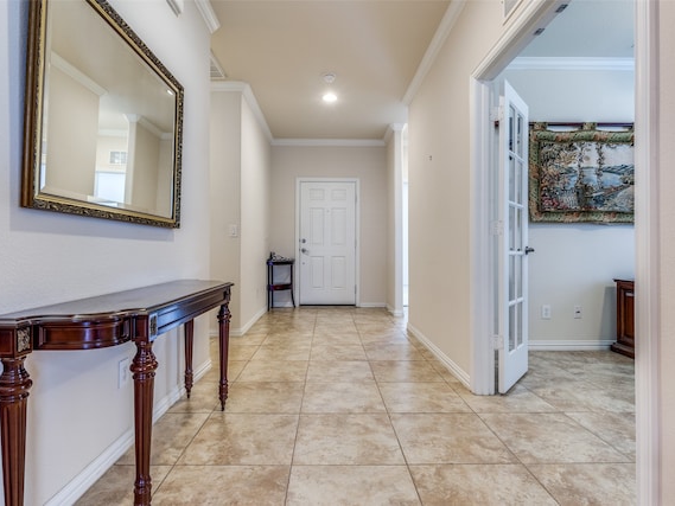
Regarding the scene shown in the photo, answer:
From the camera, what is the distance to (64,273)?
3.90 feet

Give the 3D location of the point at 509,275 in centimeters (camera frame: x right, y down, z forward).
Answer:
(109, 14, 220)

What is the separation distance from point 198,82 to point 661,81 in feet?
7.94

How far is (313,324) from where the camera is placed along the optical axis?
4.18 m

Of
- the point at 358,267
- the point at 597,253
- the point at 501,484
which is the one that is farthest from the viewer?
the point at 358,267

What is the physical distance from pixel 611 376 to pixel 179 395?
9.46 ft

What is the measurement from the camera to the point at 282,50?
116 inches

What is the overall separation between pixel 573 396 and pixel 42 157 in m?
2.78

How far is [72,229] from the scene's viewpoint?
1.22 metres

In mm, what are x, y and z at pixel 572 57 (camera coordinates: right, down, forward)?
(2047, -1703, 2999)

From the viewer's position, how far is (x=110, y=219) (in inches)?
55.7

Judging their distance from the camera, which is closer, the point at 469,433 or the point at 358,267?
the point at 469,433

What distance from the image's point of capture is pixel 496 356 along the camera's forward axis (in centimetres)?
218

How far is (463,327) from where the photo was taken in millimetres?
2289

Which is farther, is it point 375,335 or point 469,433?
point 375,335

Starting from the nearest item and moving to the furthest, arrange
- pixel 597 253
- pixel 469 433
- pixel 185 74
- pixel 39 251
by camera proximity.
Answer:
pixel 39 251 → pixel 469 433 → pixel 185 74 → pixel 597 253

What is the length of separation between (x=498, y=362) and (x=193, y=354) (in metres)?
1.95

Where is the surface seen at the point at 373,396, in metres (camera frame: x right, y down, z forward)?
(0.22, 0.87, 2.11)

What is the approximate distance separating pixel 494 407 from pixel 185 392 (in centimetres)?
182

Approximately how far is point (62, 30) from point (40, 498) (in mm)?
1479

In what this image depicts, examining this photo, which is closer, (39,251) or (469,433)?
(39,251)

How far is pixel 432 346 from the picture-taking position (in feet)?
9.74

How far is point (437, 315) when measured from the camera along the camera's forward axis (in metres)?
2.85
